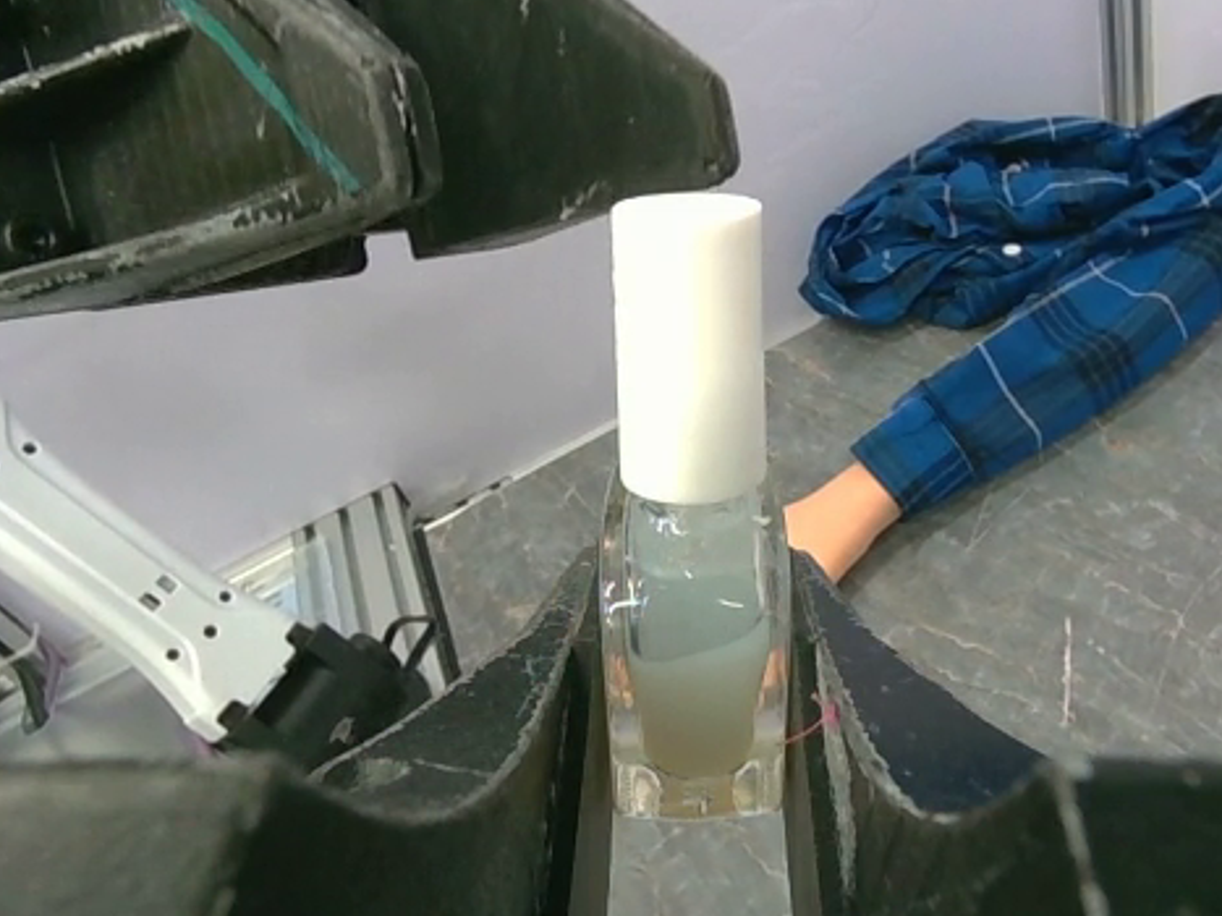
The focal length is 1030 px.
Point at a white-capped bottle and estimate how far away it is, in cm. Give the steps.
Location: (694, 571)
Edges: (608, 506), (778, 506)
Apparent size = 778 - 608 = 170 px
True size ~ 1.9 cm
Distance from the camera = focal length * true size / apparent size = 1030 * 1.9 / 170 = 11.5 cm
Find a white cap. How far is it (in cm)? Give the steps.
Location: (686, 247)
Edges: (615, 350), (761, 347)
Apparent size = sqrt((761 - 615)**2 + (350 - 347)**2) = 146 px
True size ~ 1.5 cm
Distance from the camera = focal length * true size / apparent size = 1030 * 1.5 / 146 = 10.6 cm
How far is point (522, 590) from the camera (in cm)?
70.9
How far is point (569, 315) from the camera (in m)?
0.823
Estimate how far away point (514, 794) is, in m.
0.079
